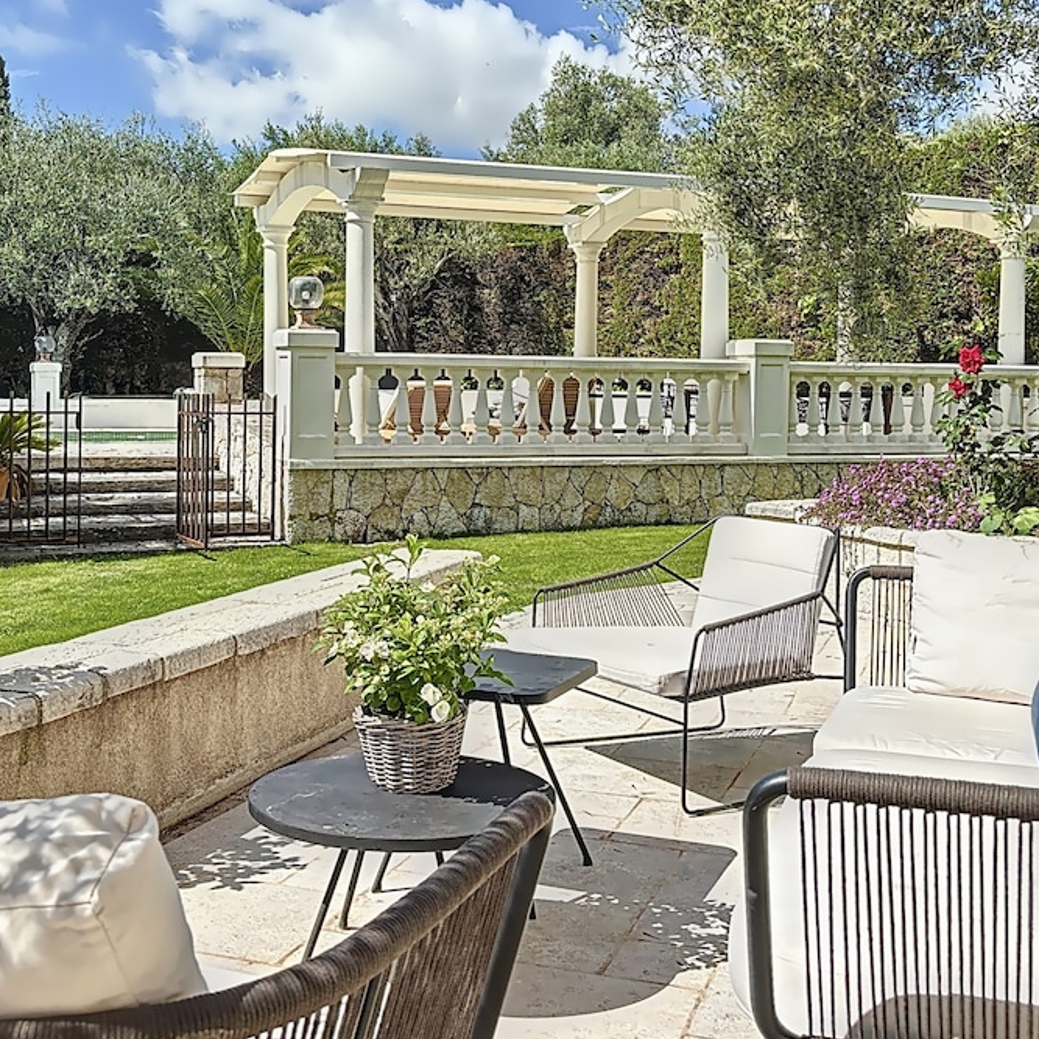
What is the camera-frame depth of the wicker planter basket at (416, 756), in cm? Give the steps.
Edges: (353, 721), (466, 721)
Real size across the view ≈ 24.5 cm
Apparent size = 466 - 353 = 113 px
Focal length ≈ 1390 px
Depth = focal length · real size / apparent size = 1390 · 24.5 / 113 = 301.4 cm
